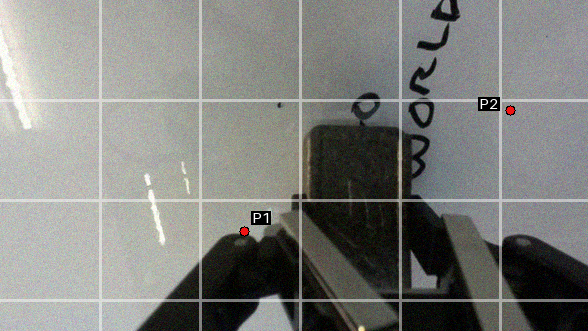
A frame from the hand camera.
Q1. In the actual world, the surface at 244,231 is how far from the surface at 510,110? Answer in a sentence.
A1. It comes to 6.8 inches.

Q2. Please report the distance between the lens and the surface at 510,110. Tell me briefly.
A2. 8.0 inches.

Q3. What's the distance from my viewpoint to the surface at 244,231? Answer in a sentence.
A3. The camera is 7.5 inches from the surface at 244,231.

